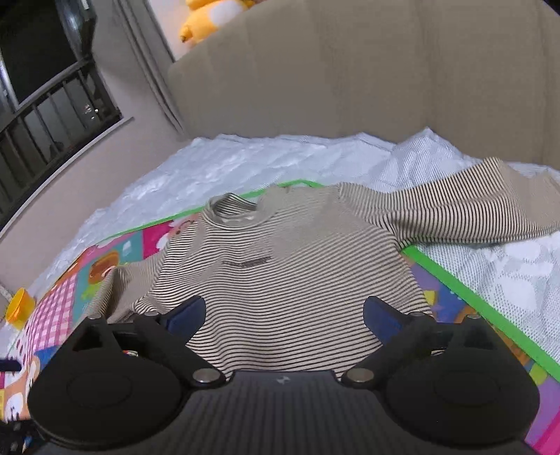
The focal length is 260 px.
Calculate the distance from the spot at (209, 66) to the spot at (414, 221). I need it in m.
The actual distance between the spot at (209, 66) and the spot at (414, 221) is close to 0.686 m.
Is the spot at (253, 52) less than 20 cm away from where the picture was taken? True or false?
false
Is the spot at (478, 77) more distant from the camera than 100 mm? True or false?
true
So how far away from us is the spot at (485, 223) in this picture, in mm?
The z-distance from the camera to the spot at (485, 223) is 186 mm.
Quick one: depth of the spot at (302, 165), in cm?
The spot at (302, 165) lies at roughly 43.5 cm from the camera.
